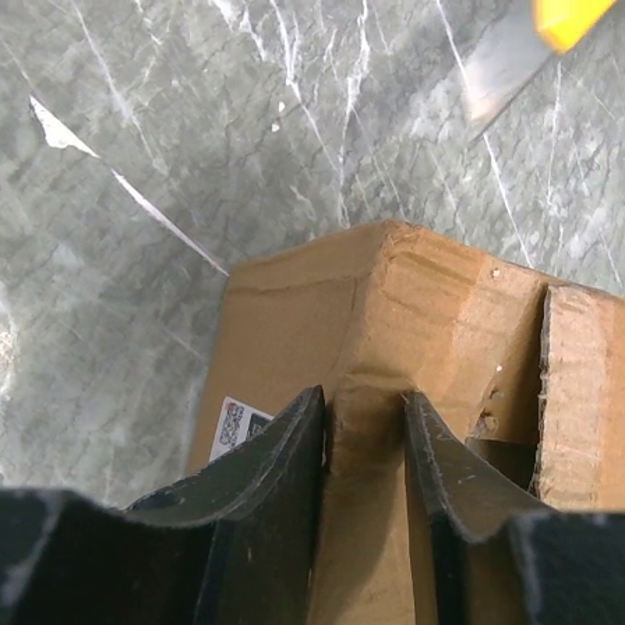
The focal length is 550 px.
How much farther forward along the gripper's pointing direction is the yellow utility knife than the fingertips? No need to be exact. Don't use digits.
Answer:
seven centimetres
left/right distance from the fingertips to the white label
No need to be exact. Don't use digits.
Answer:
five centimetres left
